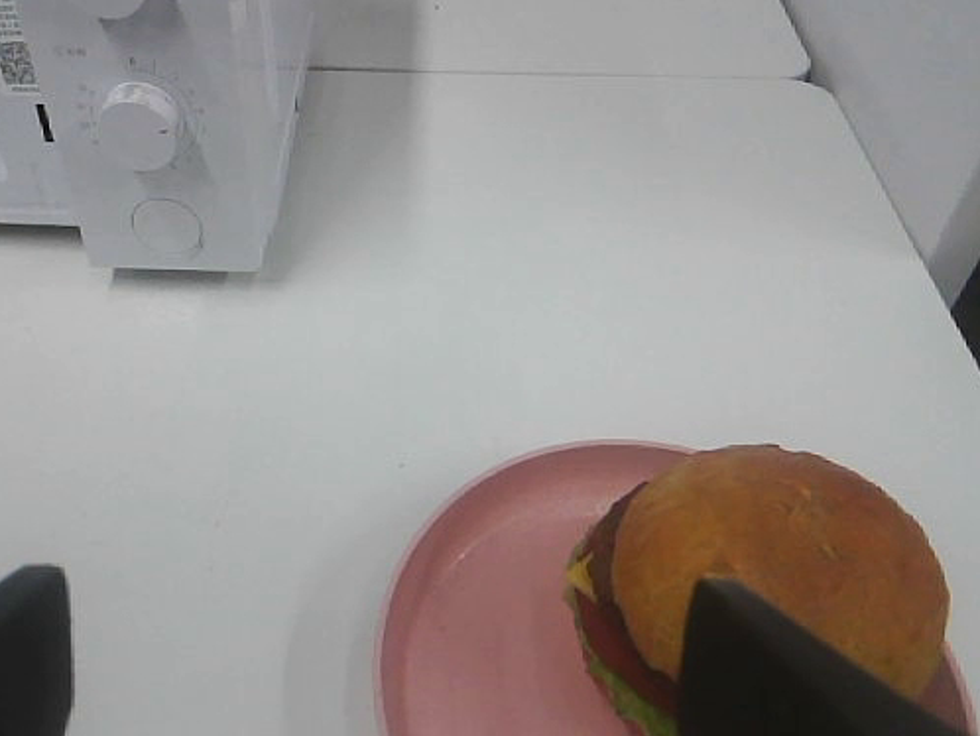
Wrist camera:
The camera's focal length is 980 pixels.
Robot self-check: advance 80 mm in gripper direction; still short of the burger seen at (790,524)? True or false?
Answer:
True.
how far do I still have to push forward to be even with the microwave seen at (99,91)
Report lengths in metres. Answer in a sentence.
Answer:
In the pointing direction, the distance still to close between the jaws and the microwave seen at (99,91) is 0.362 m.
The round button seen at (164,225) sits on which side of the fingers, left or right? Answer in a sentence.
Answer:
Relative to the end effector, the round button seen at (164,225) falls on the left.
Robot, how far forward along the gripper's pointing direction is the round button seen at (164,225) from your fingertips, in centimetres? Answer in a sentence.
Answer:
For the fingertips to be even with the round button seen at (164,225), the arm must advance 39.6 cm.
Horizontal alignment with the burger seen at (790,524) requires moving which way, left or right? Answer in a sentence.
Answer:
Relative to my fingers, the burger seen at (790,524) is on my right.
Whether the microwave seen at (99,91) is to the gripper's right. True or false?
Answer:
False.
